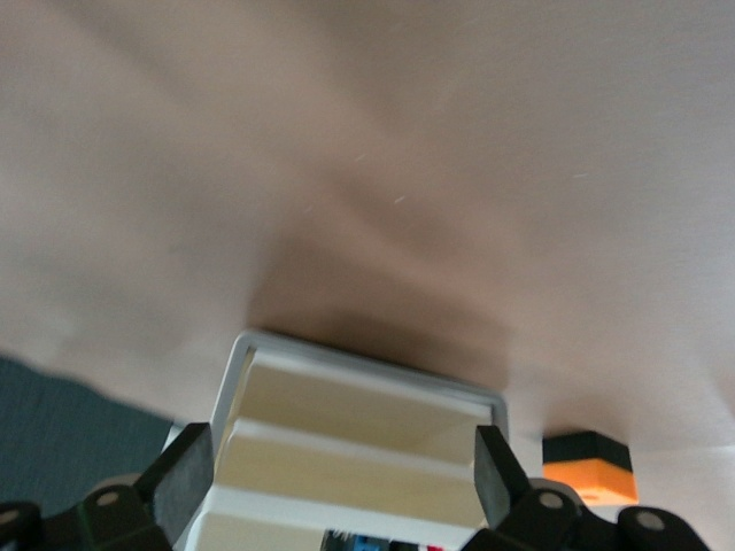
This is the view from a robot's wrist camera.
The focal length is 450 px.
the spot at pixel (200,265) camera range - 35.5 cm
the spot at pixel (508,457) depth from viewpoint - 12.5 cm
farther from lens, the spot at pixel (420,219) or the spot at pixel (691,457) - the spot at pixel (691,457)
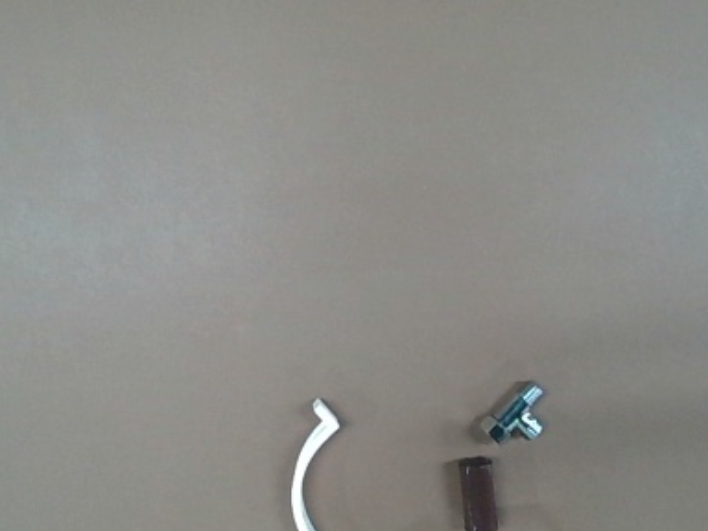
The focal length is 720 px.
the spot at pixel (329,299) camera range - 61.4 cm
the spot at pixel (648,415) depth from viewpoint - 61.4 cm
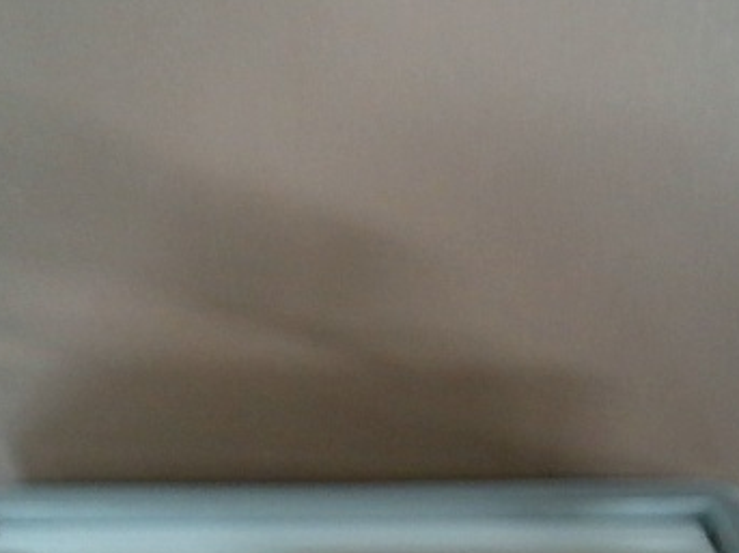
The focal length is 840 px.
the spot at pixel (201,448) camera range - 29.5 cm
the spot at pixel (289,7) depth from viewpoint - 23.0 cm
